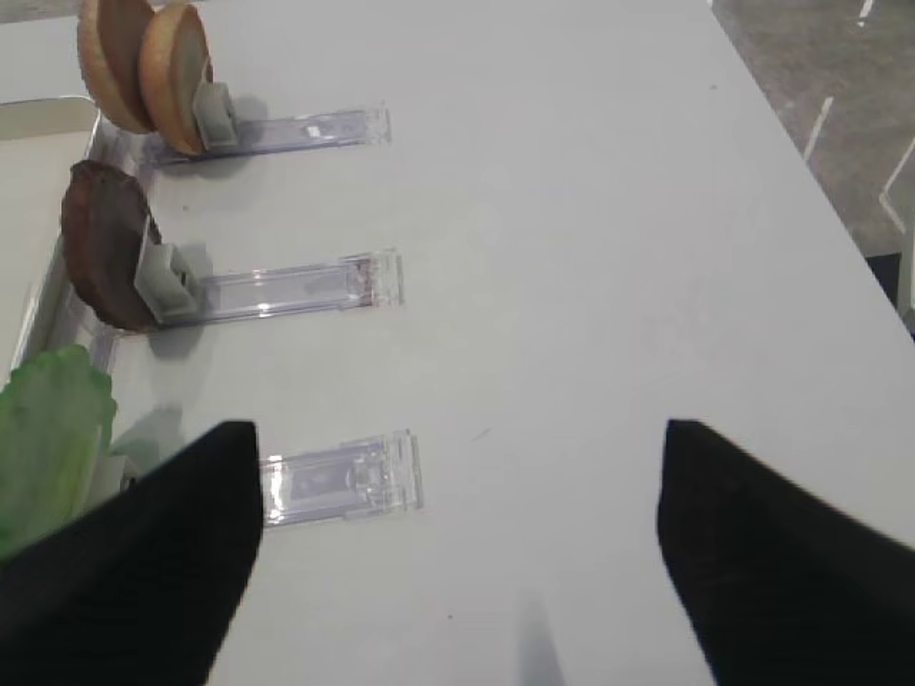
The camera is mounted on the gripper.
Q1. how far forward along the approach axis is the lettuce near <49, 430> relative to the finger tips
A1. 11.5 cm

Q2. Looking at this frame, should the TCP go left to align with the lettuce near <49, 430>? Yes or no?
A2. yes

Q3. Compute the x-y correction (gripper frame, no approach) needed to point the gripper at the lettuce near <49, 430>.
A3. left 14.6 cm, then down 6.0 cm

